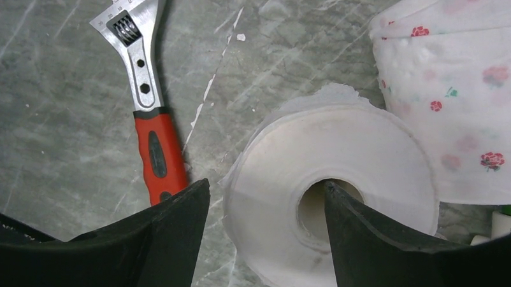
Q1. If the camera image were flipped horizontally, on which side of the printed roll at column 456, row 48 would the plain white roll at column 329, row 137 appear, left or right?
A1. right

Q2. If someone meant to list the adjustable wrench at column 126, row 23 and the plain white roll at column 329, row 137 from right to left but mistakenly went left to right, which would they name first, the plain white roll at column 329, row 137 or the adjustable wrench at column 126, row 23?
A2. the adjustable wrench

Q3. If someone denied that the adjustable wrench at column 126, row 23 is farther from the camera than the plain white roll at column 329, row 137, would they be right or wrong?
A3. wrong

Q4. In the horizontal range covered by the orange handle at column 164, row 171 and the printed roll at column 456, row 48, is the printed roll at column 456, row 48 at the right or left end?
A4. right

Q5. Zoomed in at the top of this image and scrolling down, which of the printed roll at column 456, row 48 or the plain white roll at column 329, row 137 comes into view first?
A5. the printed roll

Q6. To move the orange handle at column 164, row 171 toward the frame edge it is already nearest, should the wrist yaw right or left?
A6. right

